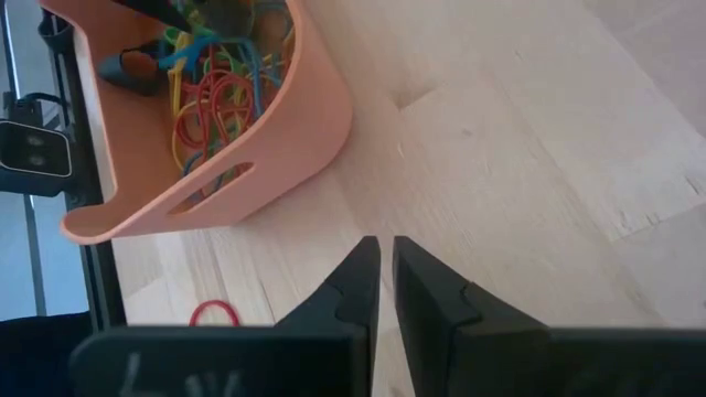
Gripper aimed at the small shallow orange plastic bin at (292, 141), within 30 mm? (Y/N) N
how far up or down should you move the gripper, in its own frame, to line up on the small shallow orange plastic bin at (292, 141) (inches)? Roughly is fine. up 1 in
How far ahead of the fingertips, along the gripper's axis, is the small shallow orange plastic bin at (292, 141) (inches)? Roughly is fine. roughly 2 in
